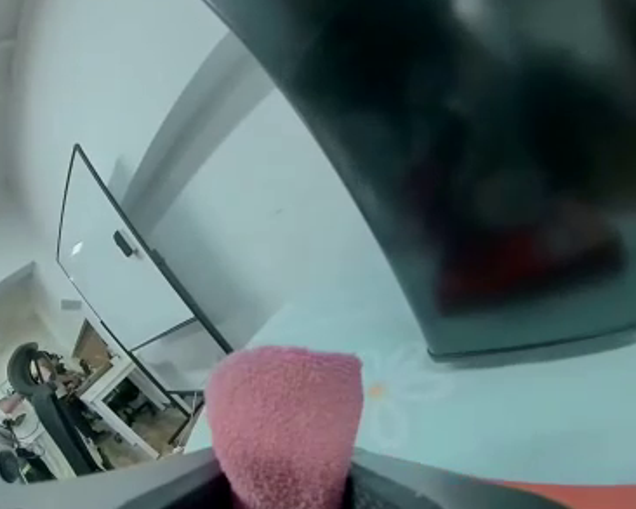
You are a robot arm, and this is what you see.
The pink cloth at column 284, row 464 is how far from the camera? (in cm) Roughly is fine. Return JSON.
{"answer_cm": 6}
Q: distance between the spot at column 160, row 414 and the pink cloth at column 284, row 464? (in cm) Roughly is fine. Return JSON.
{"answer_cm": 301}
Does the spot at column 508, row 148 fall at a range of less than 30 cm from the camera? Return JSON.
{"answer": true}
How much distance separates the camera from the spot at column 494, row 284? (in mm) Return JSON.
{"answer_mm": 174}
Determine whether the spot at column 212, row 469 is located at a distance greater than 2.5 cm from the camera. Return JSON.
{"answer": true}
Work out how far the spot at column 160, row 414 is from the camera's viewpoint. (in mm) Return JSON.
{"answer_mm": 2071}
